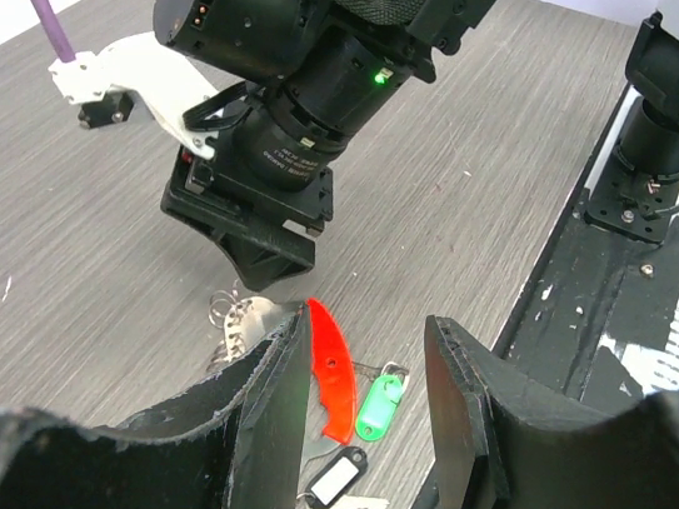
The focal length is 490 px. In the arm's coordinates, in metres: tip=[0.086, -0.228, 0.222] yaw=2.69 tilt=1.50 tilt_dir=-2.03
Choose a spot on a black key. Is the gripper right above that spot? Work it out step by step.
Black key: pixel (333, 477)
Going straight down, the gripper lands at: (376, 483)
Gap right in the image ≈ -0.029 m
Gap up in the image ≈ 0.004 m
Image right, in the arm's axes = (cos(yaw), sin(yaw)) = (cos(2.69), sin(2.69)) = (-0.900, 0.436)
Image up, in the arm's axes = (-sin(yaw), cos(yaw)) = (-0.436, -0.900)
Move = gap right * image right + gap up * image up = -0.029 * (-0.900, 0.436) + 0.004 * (-0.436, -0.900) = (0.024, -0.016) m
Target = tip + move = (0.086, -0.228) + (0.024, -0.016) = (0.110, -0.244) m
Length of the move = sqrt(0.024^2 + (-0.016)^2) = 0.029 m
Lined up (within 0.02 m)? 0.029 >= 0.02, so no
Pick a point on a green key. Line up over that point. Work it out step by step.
Green key: pixel (380, 407)
Going straight down, the gripper lands at: (376, 483)
Gap right in the image ≈ 0.004 m
Gap up in the image ≈ 0.050 m
Image right, in the arm's axes = (cos(yaw), sin(yaw)) = (cos(2.69), sin(2.69)) = (-0.900, 0.436)
Image up, in the arm's axes = (-sin(yaw), cos(yaw)) = (-0.436, -0.900)
Move = gap right * image right + gap up * image up = 0.004 * (-0.900, 0.436) + 0.050 * (-0.436, -0.900) = (-0.025, -0.043) m
Target = tip + move = (0.086, -0.228) + (-0.025, -0.043) = (0.061, -0.271) m
Length of the move = sqrt((-0.025)^2 + (-0.043)^2) = 0.050 m
Lined up before moving (within 0.02 m)? 0.050 >= 0.02, so no
